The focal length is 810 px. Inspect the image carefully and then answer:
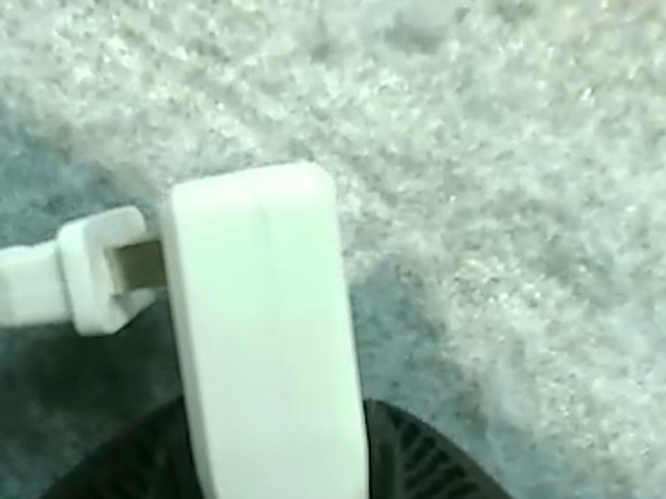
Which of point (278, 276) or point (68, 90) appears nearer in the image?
point (278, 276)

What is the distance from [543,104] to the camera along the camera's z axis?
0.125 meters

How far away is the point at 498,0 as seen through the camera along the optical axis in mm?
122

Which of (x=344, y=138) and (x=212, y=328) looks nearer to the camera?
(x=212, y=328)

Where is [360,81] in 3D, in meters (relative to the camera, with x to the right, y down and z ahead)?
(0.004, -0.026, 0.124)

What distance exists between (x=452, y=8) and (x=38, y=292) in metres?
0.073

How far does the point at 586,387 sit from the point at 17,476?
0.092 metres

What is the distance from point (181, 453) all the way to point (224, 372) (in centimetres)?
1.4

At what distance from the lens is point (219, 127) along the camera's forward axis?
124 mm

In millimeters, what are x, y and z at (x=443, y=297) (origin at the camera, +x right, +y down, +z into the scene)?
(17, 8, 128)

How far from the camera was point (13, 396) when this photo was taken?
127mm

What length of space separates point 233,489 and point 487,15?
3.06 inches

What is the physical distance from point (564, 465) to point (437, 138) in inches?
2.21

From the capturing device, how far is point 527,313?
0.129 meters

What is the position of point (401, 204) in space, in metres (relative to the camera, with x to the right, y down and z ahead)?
(0.011, -0.007, 0.126)

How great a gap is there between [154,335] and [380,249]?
3.8 cm

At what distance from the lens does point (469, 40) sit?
12.3cm

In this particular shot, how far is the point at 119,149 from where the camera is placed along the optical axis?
0.124 m

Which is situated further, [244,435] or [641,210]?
[641,210]

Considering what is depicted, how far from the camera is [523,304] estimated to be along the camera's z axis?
12.9 cm

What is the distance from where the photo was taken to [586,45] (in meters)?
0.124
